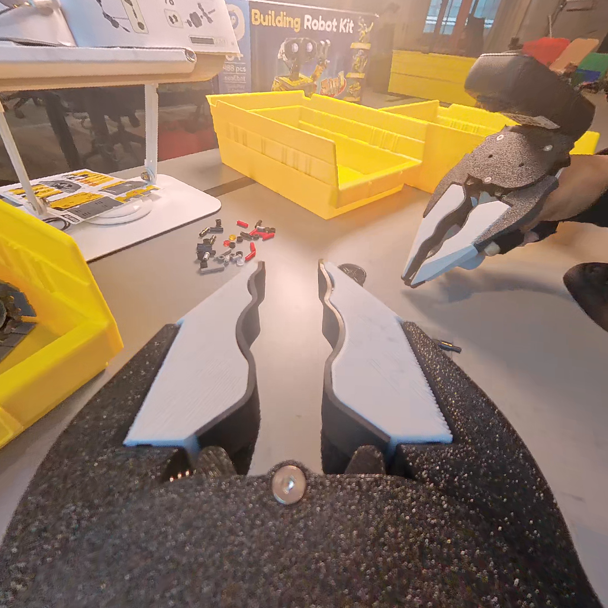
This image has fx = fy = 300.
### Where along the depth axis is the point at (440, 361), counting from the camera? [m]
0.083 meters.

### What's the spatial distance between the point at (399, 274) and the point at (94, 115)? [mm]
2045 millimeters.

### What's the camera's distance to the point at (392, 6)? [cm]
60.3 centimeters.

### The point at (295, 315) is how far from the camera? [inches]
10.7 inches.

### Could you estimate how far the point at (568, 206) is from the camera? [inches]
10.7 inches.

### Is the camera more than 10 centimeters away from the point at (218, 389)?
Nope.

